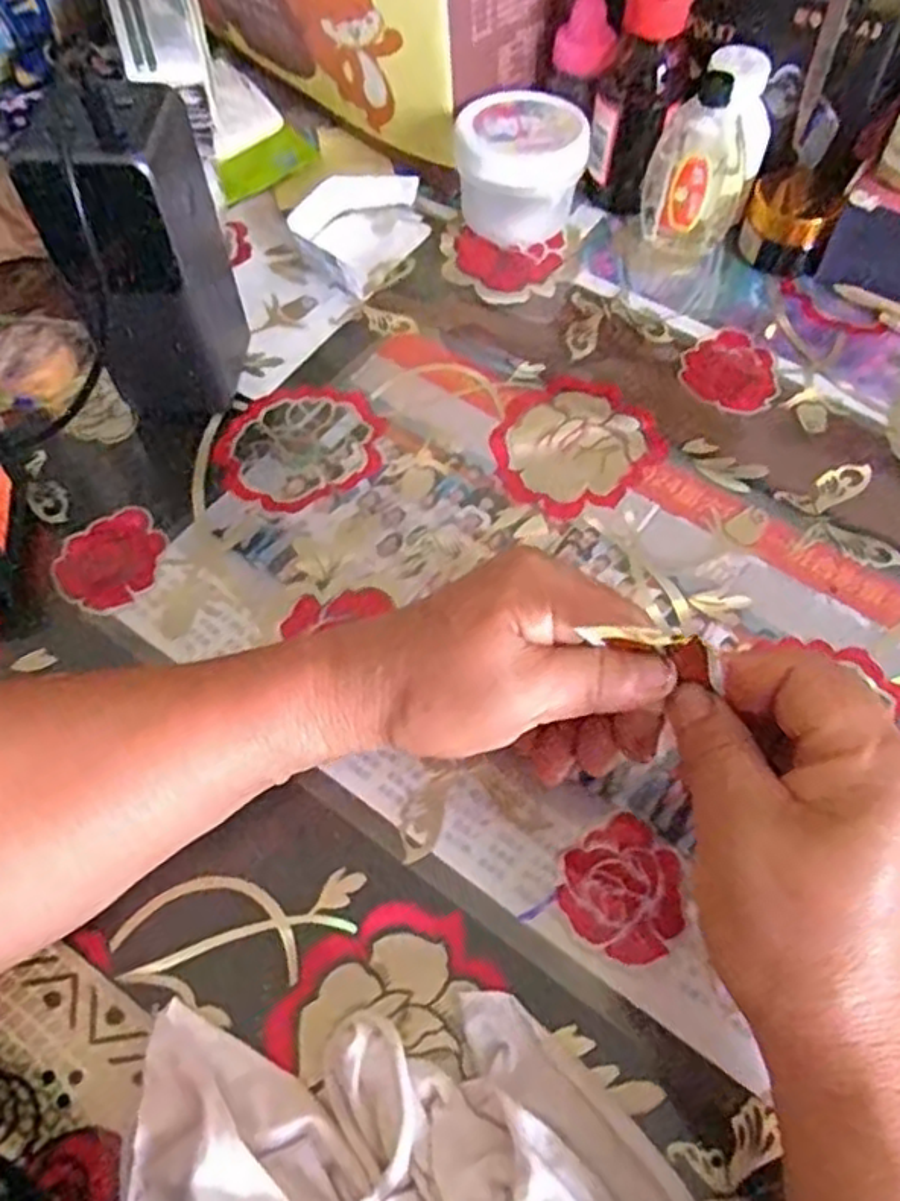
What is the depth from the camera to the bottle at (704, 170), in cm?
43.1
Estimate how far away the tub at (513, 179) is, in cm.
45.6
